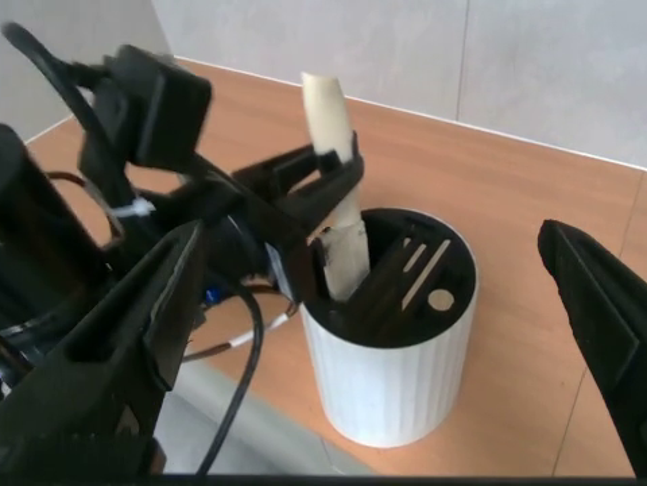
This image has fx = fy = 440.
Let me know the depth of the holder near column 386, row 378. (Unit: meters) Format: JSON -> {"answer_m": 0.354}
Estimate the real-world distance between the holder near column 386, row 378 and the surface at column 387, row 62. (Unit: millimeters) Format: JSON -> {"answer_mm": 643}
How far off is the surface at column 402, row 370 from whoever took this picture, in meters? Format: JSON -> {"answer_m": 0.346}
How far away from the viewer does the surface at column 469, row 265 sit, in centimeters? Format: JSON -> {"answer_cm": 36.2}
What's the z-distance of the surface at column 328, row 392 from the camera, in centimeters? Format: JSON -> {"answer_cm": 42.2}
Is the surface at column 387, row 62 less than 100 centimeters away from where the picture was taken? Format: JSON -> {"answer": true}
